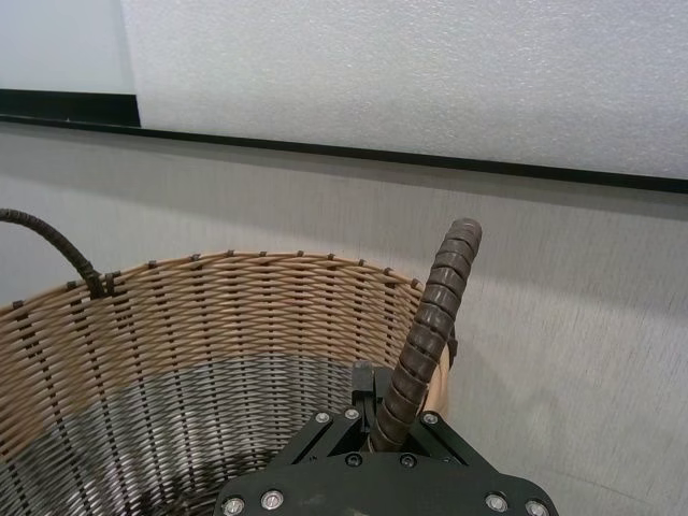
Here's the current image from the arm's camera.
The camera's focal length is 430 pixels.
### What is the distance between the camera and point (608,273)? I need it in inches.
16.2 inches.

### Distance from point (92,400) to point (672,415)? I need it in inches.
22.4 inches.

### Depth-wise, which is further back, point (529,165) or point (13,288)?
Point (13,288).

### So how far is point (13,288) from point (526,266)? I need it in inches.
47.9 inches.

